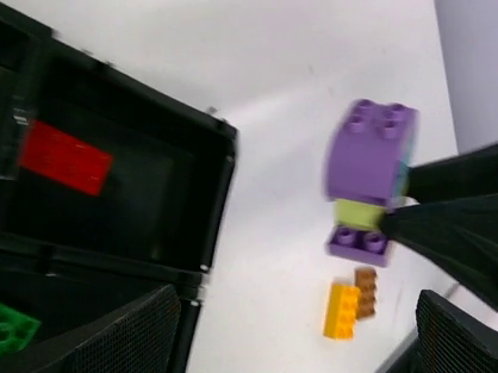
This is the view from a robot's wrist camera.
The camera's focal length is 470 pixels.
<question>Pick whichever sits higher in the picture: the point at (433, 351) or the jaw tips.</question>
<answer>The jaw tips are higher in the picture.</answer>
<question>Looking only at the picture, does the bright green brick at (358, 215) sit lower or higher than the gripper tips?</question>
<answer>In the picture, the bright green brick at (358, 215) appears higher than the gripper tips.</answer>
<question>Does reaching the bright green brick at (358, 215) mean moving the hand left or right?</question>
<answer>Measured against the claw, the bright green brick at (358, 215) lies right.</answer>
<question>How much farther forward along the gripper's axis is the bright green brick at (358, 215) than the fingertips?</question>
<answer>Along the gripper's pointing direction, the bright green brick at (358, 215) lies ahead of the fingertips by 7.1 cm.</answer>
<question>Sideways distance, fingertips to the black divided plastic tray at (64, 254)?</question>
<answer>The sideways correction needed to align the end effector with the black divided plastic tray at (64, 254) is 13.8 cm to the left.</answer>
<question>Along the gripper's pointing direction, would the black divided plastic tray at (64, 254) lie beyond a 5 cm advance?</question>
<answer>yep</answer>
